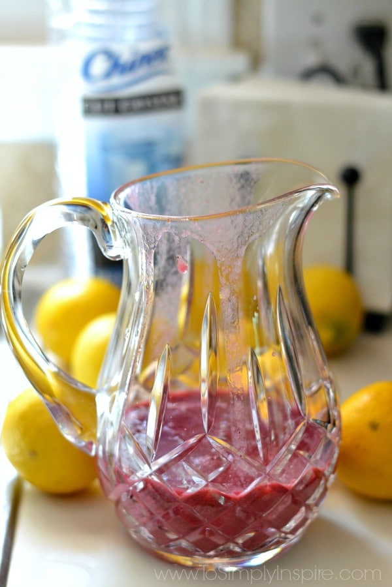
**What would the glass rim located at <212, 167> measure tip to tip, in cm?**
11.4 centimetres

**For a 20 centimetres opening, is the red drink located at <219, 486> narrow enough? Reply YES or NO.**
YES

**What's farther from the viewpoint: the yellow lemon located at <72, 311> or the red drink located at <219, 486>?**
the yellow lemon

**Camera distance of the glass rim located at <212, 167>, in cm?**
64.9 centimetres

